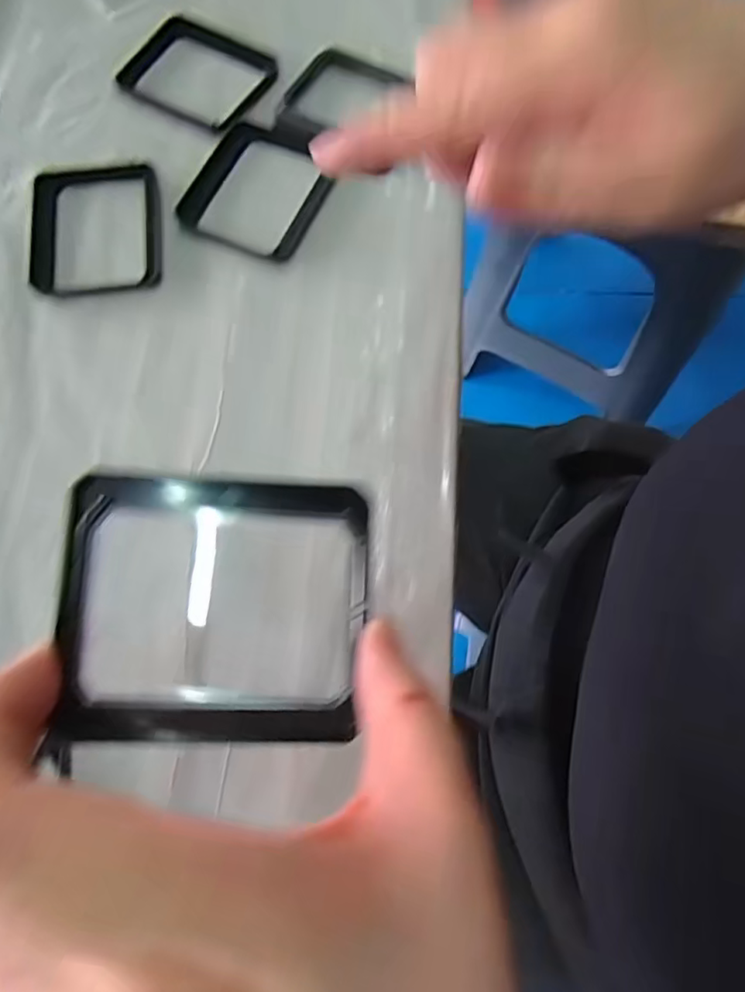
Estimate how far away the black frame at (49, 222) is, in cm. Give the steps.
Edges: (95, 167), (95, 296)
True size ≈ 7.0 cm
Apparent size = 296 - 167 = 129 px
Focal length ≈ 580 px
Distance from the camera = focal length · true size / apparent size = 580 · 7.0 / 129 = 31.5 cm
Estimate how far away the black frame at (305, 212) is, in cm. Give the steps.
Edges: (293, 131), (224, 247)
True size ≈ 7.5 cm
Apparent size = √((293 - 224)² + (247 - 131)²) = 135 px
Distance from the camera = focal length · true size / apparent size = 580 · 7.5 / 135 = 32.2 cm
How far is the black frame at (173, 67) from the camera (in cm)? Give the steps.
Edges: (139, 48), (258, 102)
True size ≈ 7.8 cm
Apparent size = √((258 - 139)² + (102 - 48)²) = 131 px
Distance from the camera = focal length · true size / apparent size = 580 · 7.8 / 131 = 34.5 cm
